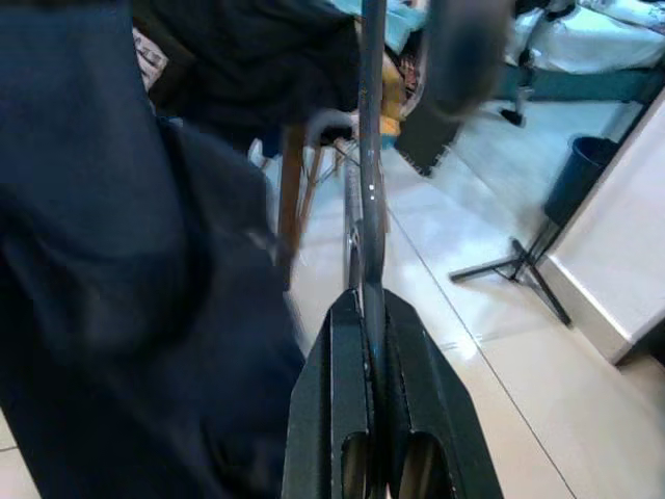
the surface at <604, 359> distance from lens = 105.6 cm
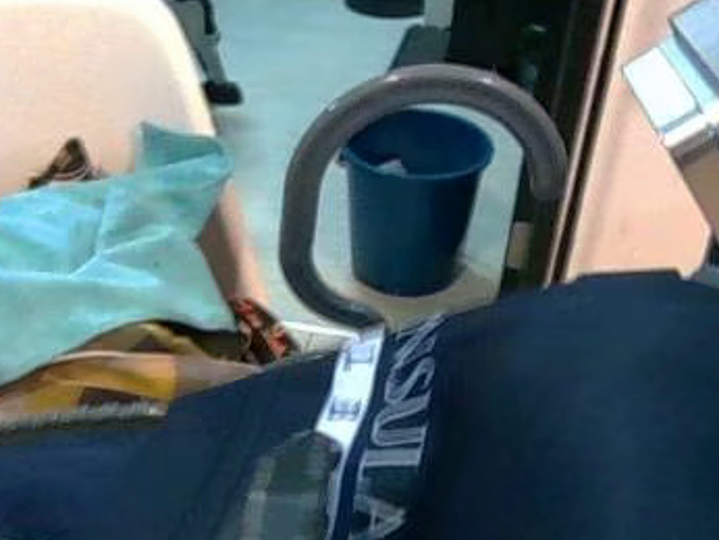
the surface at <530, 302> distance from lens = 14.0 cm
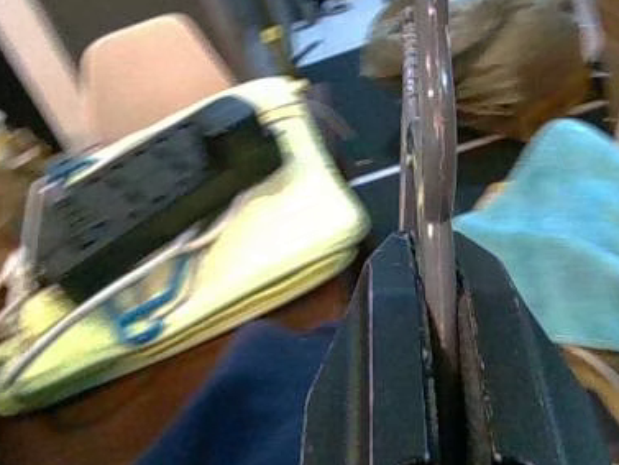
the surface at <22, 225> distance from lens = 62.4 cm
